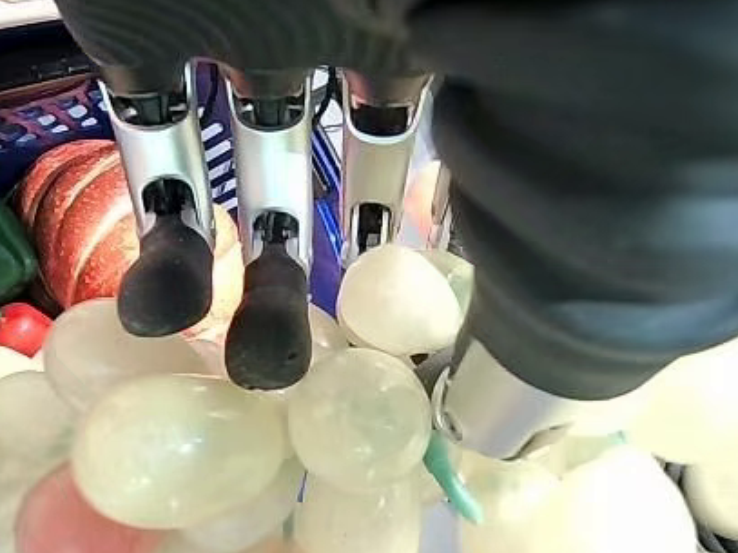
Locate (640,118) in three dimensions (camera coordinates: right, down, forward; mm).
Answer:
(20, -12, 47)

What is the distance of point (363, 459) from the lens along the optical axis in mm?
93

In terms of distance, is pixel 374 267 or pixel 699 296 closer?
pixel 699 296

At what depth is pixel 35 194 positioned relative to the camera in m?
0.38

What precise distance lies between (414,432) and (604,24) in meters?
0.07

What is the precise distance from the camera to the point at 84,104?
1.267 ft

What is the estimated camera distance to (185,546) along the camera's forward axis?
0.344ft

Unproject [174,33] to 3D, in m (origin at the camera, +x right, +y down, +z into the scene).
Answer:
(-0.026, -0.031, 0.079)

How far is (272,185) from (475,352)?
70 millimetres

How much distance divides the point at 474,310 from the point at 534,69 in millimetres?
36

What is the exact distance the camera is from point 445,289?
11.5cm

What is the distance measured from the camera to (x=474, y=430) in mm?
90

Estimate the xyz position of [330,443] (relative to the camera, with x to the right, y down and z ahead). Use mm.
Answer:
(-7, 28, 93)

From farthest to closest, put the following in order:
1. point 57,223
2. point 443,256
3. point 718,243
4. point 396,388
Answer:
1. point 57,223
2. point 443,256
3. point 396,388
4. point 718,243

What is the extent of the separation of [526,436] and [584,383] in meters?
0.02

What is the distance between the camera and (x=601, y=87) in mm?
48

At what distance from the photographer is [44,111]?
1.185 ft

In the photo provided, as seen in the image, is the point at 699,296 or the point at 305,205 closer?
the point at 699,296

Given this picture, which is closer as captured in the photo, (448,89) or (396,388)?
(448,89)

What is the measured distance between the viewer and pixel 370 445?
9.3 centimetres

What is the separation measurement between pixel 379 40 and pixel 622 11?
0.03m

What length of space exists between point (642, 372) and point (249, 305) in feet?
0.21

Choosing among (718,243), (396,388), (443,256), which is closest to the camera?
(718,243)
